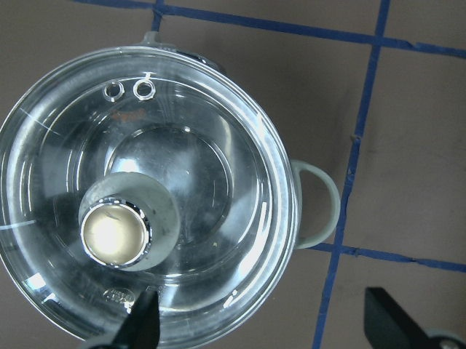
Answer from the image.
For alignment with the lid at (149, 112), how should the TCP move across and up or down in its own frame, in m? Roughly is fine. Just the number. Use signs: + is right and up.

(-0.09, 0.10)

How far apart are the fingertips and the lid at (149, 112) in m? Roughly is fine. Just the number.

0.22

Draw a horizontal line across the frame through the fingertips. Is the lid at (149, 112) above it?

yes

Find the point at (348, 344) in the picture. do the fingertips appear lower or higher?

higher

